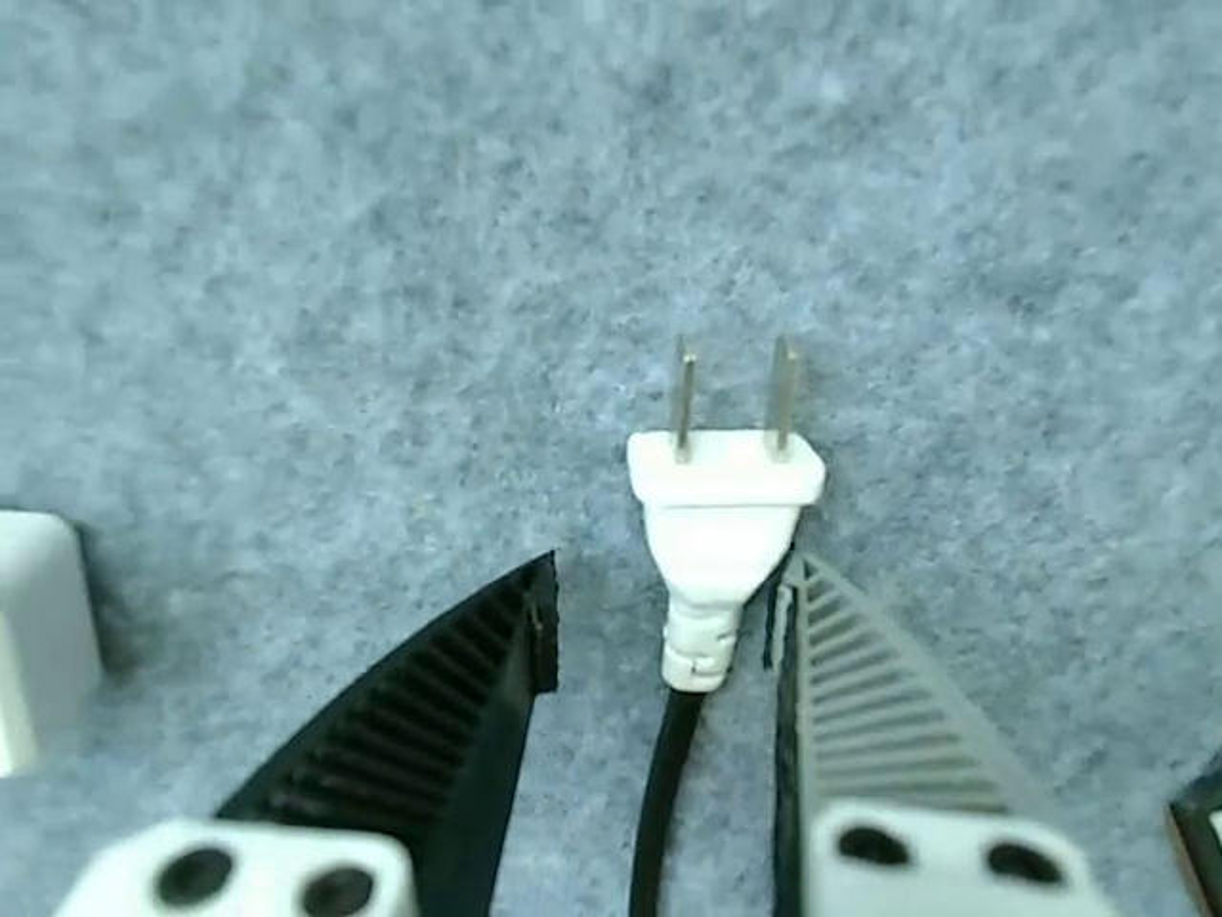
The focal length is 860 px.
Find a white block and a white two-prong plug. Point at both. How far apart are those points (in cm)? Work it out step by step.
White block: at (41, 639), depth: about 10.9 cm
White two-prong plug: at (722, 503), depth: about 11.1 cm
Offset across the image: about 8.8 cm
Depth offset = 11.1 - 10.9 = 0.2 cm
Distance = sqrt(offset across the image^2 + depth offset^2) = sqrt(8.8^2 + 0.2^2) = 8.8 cm
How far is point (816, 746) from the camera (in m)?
0.089
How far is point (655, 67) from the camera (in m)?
0.097
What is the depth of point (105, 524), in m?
0.118
